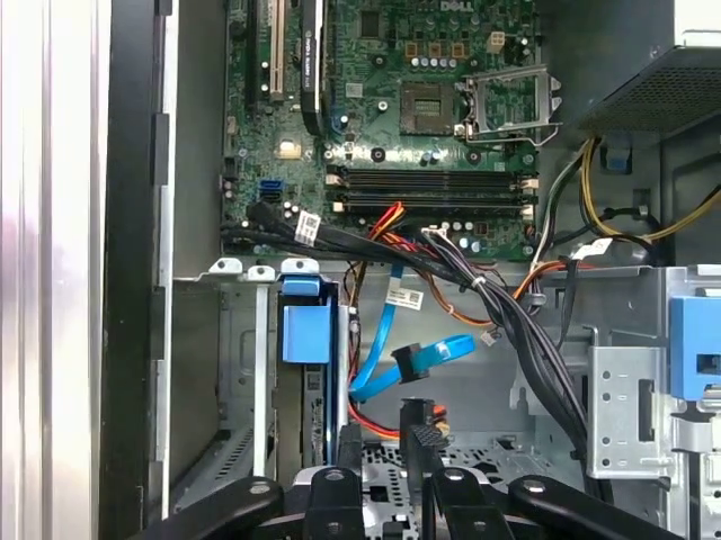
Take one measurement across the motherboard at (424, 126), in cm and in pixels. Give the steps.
True size ≈ 23.8 cm
Edge pixels: (226, 120), (539, 131)
Size in pixels = sqrt((539 - 226)^2 + (131 - 120)^2) = 313 px
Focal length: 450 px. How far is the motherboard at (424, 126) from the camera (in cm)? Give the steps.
Distance from the camera = focal length * true size / size in pixels = 450 * 23.8 / 313 = 34.2 cm
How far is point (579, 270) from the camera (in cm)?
27.2
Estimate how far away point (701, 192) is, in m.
0.327
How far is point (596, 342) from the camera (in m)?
0.260
